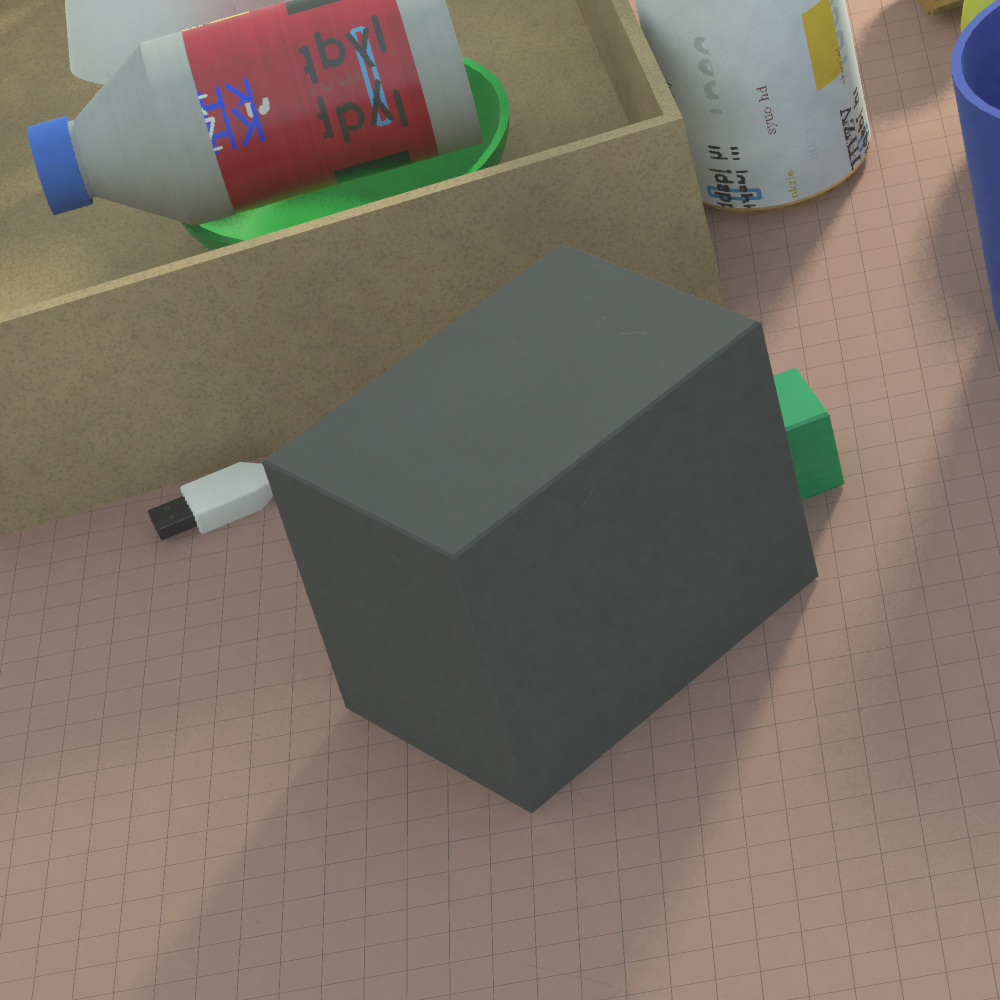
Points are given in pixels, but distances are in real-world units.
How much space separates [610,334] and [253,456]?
189mm

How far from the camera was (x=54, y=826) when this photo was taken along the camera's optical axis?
38.70 inches

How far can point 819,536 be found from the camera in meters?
1.01

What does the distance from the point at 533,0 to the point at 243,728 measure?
390mm

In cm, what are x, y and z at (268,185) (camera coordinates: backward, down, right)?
(-112.5, -10.1, -7.5)

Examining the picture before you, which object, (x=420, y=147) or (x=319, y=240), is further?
(x=420, y=147)

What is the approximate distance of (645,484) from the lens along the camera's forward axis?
0.93 meters

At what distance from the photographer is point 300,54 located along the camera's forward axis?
3.647 ft

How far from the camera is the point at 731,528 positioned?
0.96 metres

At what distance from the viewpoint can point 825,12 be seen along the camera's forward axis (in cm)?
111.0

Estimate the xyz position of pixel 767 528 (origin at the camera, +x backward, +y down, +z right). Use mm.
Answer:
(-968, 8, 74)

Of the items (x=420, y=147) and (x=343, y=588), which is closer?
(x=343, y=588)

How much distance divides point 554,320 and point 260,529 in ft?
0.50

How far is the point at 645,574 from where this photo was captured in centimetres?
94.0

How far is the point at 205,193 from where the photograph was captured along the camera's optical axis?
112.1cm

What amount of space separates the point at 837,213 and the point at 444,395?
9.32 inches

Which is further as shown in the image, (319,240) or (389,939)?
(319,240)
